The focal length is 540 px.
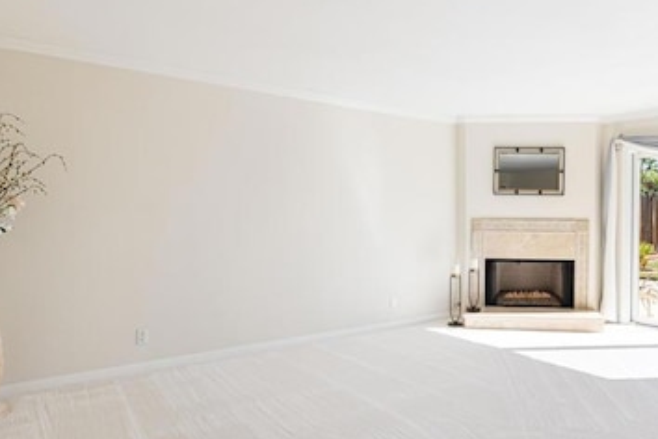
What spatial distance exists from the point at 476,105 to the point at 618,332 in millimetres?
2871

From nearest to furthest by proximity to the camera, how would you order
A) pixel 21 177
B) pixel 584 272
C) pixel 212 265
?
1. pixel 21 177
2. pixel 212 265
3. pixel 584 272

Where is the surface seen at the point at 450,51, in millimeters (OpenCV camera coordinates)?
(882, -1202, 3790)

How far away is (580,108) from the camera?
553 centimetres

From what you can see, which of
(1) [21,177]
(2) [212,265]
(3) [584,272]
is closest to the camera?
(1) [21,177]

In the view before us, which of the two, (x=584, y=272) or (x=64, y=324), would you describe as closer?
(x=64, y=324)

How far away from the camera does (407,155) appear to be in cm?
604

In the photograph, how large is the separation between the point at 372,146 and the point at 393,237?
3.33ft

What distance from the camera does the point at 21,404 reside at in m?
3.93

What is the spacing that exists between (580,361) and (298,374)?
2366mm

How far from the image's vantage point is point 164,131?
466 cm

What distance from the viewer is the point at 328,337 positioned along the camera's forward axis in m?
5.43

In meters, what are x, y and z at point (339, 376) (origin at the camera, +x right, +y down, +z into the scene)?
(0.10, 1.22, 4.23)

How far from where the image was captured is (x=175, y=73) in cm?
469

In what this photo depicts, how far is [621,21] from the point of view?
118 inches

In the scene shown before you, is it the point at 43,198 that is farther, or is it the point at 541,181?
the point at 541,181

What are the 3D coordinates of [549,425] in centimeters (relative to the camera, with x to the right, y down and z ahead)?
(132, 124, 304)

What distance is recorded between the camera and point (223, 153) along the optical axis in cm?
491

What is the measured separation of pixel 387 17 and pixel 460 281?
378 cm

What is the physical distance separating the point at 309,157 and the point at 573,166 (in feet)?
9.94

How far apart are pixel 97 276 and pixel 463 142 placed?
13.1 ft

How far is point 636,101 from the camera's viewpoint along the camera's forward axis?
198 inches

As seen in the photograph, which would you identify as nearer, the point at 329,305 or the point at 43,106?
the point at 43,106
